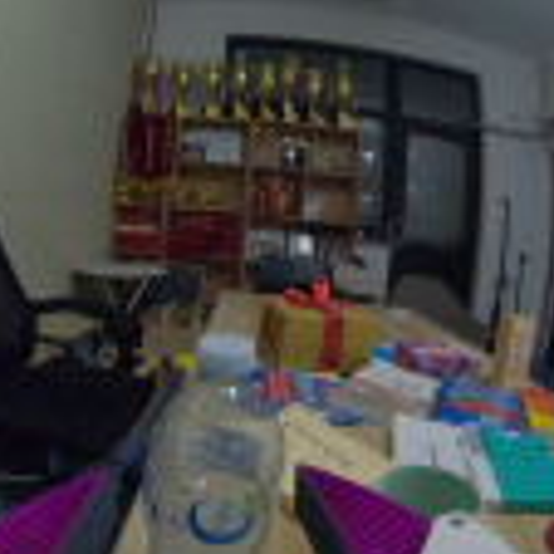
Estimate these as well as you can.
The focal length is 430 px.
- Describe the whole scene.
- A clear bottle with a pale cap stands near the gripper's purple jaws, on a table covered with colourful packets, papers and a gold gift box tied with a red ribbon. A black chair is on the left. Behind the table, a wooden shelf unit topped with gold trophies stands beside dark-framed glass panels.
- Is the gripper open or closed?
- The gripper is open.
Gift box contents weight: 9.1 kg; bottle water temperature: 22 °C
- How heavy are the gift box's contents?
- 9.1 kg
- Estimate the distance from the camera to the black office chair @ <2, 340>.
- I'd say 3.9 feet.
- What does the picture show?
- A cluttered table in a room, with a clear plastic bottle up close and a shelf of trophies in the background.
